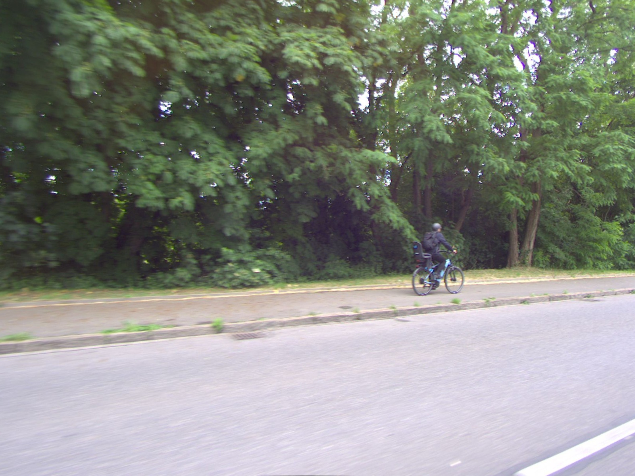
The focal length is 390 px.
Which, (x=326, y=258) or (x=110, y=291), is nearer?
(x=110, y=291)

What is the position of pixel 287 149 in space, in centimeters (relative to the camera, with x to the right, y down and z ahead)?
(-82, -228, 1053)

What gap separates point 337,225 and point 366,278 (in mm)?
4163

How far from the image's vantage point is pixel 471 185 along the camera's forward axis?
603 inches

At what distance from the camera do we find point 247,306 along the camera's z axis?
7538 millimetres

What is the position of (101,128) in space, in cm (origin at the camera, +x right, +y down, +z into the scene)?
(-435, -212, 780)

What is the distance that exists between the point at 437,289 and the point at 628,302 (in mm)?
4954

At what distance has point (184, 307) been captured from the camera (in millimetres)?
7251

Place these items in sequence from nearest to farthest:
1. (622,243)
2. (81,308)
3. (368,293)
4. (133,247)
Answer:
(81,308) → (368,293) → (133,247) → (622,243)

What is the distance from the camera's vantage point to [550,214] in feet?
66.9

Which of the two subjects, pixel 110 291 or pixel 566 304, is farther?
pixel 566 304

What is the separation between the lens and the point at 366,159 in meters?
10.7

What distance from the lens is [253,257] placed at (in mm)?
10684

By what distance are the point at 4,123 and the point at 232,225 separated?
16.3 feet

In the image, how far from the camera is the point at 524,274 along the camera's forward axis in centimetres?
1494

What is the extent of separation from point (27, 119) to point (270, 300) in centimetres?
532

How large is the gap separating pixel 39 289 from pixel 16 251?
223cm

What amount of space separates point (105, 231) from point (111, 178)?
7.43ft

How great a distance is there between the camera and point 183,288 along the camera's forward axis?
903 cm

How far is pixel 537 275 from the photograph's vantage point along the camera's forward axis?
15.4 meters

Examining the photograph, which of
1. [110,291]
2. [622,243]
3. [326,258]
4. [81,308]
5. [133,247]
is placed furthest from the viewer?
[622,243]

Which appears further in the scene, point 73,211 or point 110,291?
point 73,211

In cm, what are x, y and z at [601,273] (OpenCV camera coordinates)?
(1261, 152, 1760)
